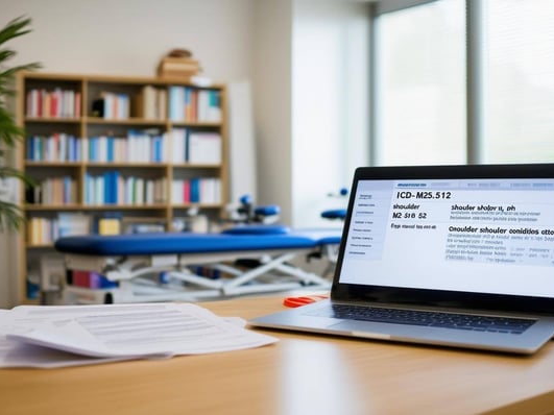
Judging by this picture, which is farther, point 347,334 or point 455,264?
point 455,264

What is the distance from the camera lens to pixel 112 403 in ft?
2.09

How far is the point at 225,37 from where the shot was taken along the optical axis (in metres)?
6.25

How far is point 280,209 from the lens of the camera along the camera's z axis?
19.4ft

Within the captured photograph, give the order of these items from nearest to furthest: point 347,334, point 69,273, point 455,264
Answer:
point 347,334 < point 455,264 < point 69,273

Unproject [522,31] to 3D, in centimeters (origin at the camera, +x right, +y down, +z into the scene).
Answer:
(154, -110, 448)

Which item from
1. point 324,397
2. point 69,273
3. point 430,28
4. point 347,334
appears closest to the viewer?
point 324,397

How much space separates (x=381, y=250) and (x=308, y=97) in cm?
475

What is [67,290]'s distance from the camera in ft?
13.2

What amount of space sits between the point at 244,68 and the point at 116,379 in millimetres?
5764

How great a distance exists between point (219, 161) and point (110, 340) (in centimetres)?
516

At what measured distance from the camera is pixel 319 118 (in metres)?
5.87

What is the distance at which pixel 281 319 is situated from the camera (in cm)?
101

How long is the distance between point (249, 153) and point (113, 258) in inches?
97.0

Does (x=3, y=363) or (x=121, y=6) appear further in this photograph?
(x=121, y=6)

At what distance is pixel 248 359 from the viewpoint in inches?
32.1

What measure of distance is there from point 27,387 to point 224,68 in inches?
225

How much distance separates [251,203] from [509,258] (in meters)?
4.57

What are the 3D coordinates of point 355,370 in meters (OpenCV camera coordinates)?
(0.08, 0.17, 0.76)

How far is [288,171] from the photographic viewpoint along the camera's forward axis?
19.0ft

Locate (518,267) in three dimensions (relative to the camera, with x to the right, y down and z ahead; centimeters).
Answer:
(35, 9, 105)

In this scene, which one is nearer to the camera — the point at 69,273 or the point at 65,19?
the point at 69,273

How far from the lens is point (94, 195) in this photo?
18.5 feet
